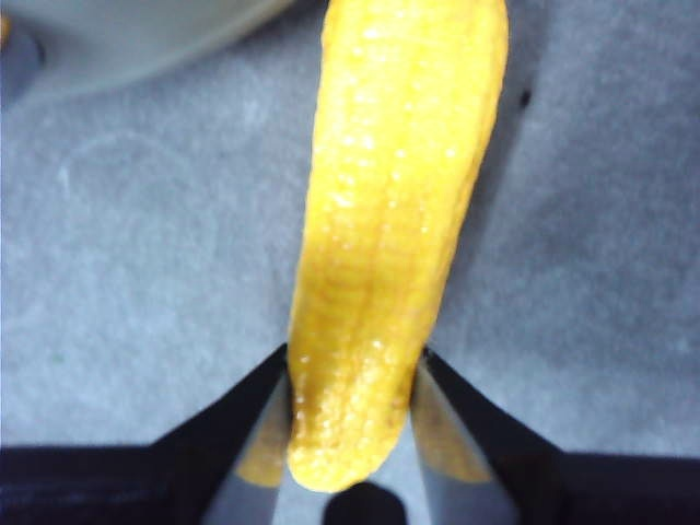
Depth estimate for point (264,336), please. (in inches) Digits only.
6.0
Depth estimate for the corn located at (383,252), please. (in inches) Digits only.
4.0
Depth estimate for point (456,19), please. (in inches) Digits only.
3.7
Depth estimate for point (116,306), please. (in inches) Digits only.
6.2
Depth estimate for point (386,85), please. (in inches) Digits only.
3.8
